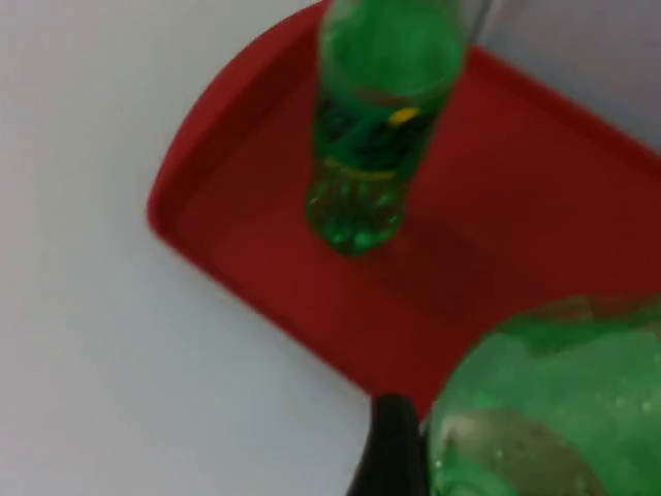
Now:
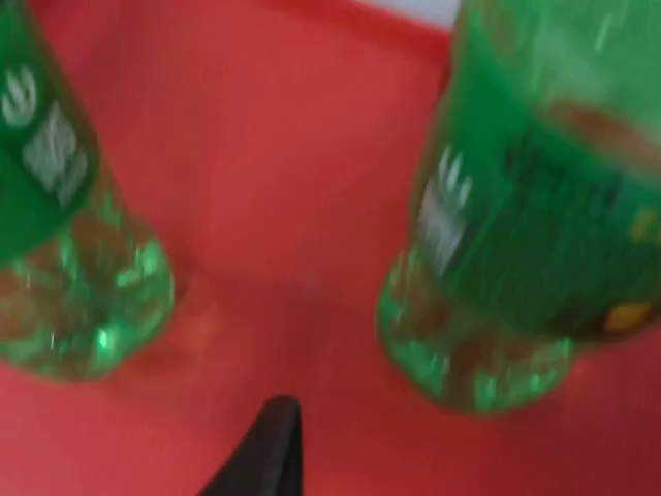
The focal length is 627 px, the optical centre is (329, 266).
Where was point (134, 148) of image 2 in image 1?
hidden
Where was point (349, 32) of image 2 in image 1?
[500, 96]
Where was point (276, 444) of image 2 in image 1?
on the gripper
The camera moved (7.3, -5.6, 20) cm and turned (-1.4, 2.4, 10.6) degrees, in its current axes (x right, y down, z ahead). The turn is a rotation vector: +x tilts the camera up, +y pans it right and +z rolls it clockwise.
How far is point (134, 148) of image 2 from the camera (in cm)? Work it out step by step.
Same point in image 1: hidden, so can't triangulate
Estimated depth: about 25.3 cm
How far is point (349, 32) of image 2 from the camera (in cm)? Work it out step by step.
Same point in image 1: (500, 96)
Lens distortion: small
Corrected for the turn = (500, 96) rotated by (1.4, -2.4, -10.6) degrees = (438, 55)
Disparity in x = 438 - 349 = 89 px
Pixels from centre = 438 - 329 = 109 px
Depth = (focal length * move right - pixels from centre * move ahead) / disparity = (627 * 7.3 - 109 * 20) / 89 = (4577.1 - 2180) / 89 = 2397.1 / 89 = 26.9 cm
